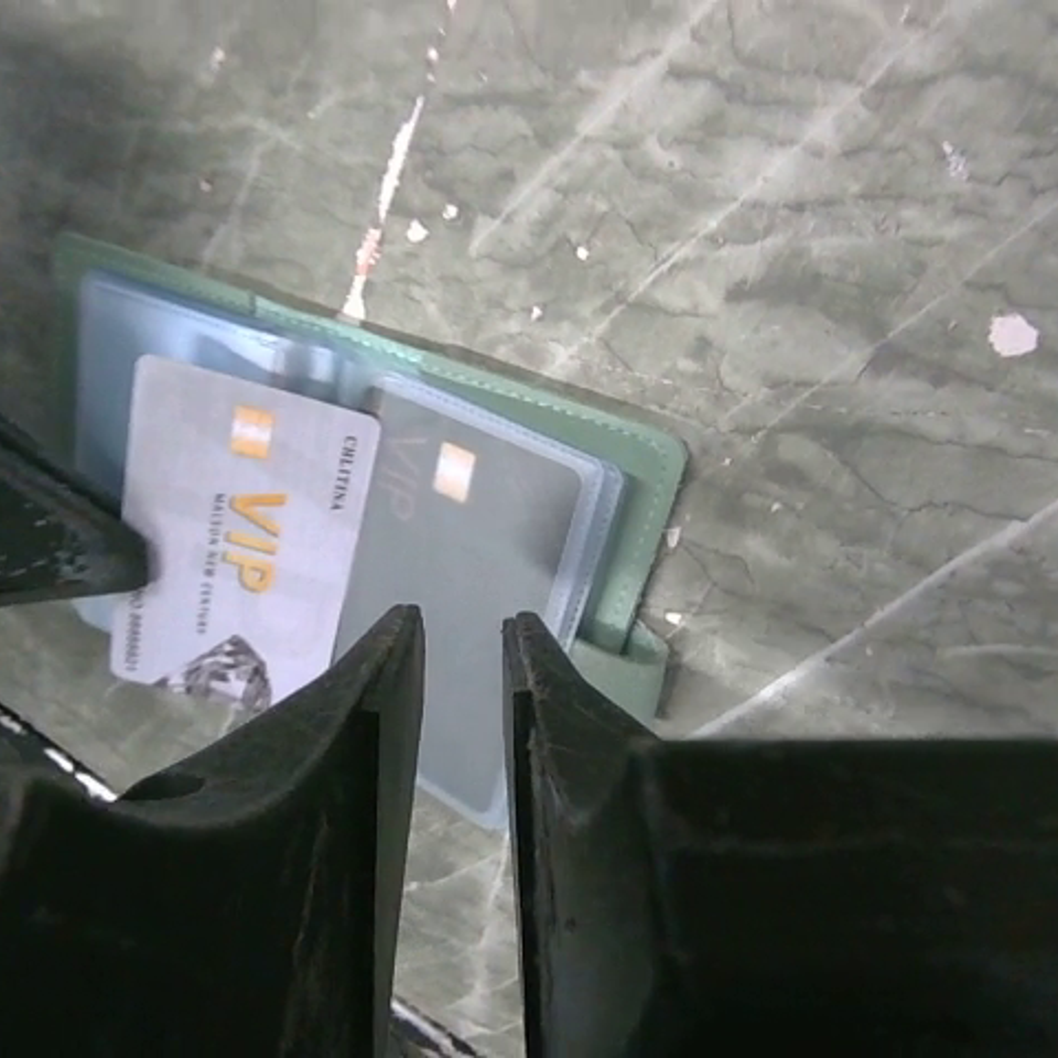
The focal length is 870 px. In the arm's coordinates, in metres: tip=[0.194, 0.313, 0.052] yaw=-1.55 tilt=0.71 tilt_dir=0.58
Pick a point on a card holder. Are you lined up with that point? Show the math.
Card holder: at (618, 651)
Spot straight below the gripper: (536, 570)
Offset right in the picture: about 0.016 m
Offset up in the picture: about -0.019 m
Picture right, in the arm's axes = (cos(yaw), sin(yaw)) = (cos(-1.55), sin(-1.55)) = (0.021, -1.000)
Picture up, in the arm's axes = (-sin(yaw), cos(yaw)) = (1.000, 0.021)
Move = offset right * picture right + offset up * picture up = 0.016 * (0.021, -1.000) + (-0.019) * (1.000, 0.021) = (-0.019, -0.016) m
New position = tip + move = (0.194, 0.313) + (-0.019, -0.016) = (0.175, 0.297) m
Distance to move = sqrt((-0.019)^2 + (-0.016)^2) = 0.025 m
Lined up (within 0.02 m)? 0.025 >= 0.02, so no
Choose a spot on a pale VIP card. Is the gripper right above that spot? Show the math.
Pale VIP card: at (245, 472)
Spot straight below the gripper: (536, 570)
Offset right in the picture: about -0.068 m
Offset up in the picture: about 0.013 m
Picture right, in the arm's axes = (cos(yaw), sin(yaw)) = (cos(-1.55), sin(-1.55)) = (0.021, -1.000)
Picture up, in the arm's axes = (-sin(yaw), cos(yaw)) = (1.000, 0.021)
Move = offset right * picture right + offset up * picture up = -0.068 * (0.021, -1.000) + 0.013 * (1.000, 0.021) = (0.012, 0.068) m
New position = tip + move = (0.194, 0.313) + (0.012, 0.068) = (0.206, 0.381) m
Distance to move = sqrt(0.012^2 + 0.068^2) = 0.069 m
Lined up (within 0.02 m)? 0.069 >= 0.02, so no
